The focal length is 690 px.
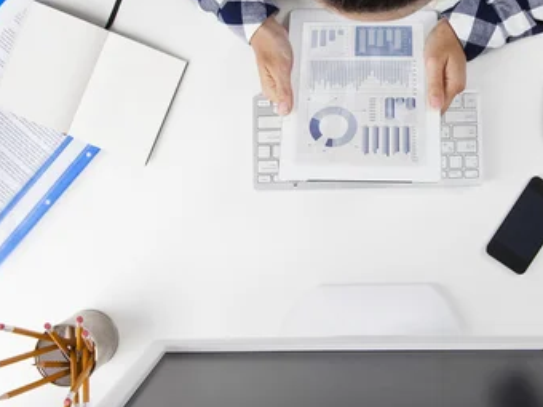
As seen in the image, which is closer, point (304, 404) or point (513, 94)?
point (304, 404)

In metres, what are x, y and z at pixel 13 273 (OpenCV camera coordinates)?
(-0.32, 0.09, 0.90)

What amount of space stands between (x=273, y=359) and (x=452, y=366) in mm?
152

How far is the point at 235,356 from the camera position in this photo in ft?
1.99

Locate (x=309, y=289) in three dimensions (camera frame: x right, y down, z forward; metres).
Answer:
(0.05, 0.11, 0.87)

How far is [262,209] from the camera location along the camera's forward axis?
867 millimetres

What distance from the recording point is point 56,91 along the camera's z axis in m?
0.87

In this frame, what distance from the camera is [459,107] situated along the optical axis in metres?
0.82

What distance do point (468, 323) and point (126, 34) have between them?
56cm

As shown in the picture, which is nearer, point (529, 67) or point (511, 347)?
point (511, 347)

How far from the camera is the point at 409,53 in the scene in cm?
81

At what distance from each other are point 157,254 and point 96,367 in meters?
0.15

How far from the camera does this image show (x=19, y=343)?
2.98 feet

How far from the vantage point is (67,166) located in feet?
2.90

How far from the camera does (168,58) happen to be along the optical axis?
854 millimetres

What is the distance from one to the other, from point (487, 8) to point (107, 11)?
1.54 ft

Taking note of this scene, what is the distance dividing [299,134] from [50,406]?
0.47 metres

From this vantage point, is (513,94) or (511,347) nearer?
(511,347)

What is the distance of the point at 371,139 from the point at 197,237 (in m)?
0.25

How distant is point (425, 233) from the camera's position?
2.77 ft

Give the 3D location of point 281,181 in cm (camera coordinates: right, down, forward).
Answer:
(1, -3, 84)
